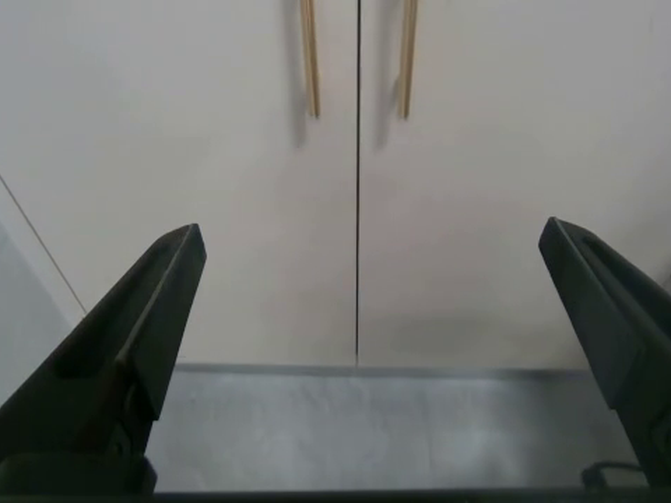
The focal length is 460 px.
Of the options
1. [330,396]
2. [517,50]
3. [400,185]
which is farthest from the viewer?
[330,396]

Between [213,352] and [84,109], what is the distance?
438 mm

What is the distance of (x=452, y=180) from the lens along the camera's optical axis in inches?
20.11

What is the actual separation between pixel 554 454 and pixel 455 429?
17.0 centimetres

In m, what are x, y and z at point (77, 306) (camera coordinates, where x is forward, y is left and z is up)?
(0.686, 0.385, -0.082)

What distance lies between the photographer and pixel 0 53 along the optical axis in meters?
0.423

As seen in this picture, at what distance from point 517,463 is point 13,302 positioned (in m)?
0.807

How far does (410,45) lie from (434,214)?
0.211 meters

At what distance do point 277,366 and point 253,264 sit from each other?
0.348 m

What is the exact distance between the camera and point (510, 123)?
18.03 inches

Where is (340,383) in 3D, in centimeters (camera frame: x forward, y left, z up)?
(88.4, -1.0, -25.5)

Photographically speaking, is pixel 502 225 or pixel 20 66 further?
pixel 502 225

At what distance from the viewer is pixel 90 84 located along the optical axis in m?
0.441

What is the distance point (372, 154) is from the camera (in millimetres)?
489

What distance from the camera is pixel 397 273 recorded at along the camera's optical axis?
0.622 m

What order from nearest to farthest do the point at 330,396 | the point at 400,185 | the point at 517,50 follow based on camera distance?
1. the point at 517,50
2. the point at 400,185
3. the point at 330,396

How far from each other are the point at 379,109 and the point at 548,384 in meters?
0.676

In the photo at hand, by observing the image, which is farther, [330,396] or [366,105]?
[330,396]

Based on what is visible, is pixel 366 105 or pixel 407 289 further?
pixel 407 289

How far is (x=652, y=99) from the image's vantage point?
0.435 metres

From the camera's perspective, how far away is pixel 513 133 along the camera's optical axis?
46.6cm

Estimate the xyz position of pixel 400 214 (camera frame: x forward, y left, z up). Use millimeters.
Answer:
(546, -78, 45)

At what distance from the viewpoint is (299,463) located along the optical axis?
2.575 feet
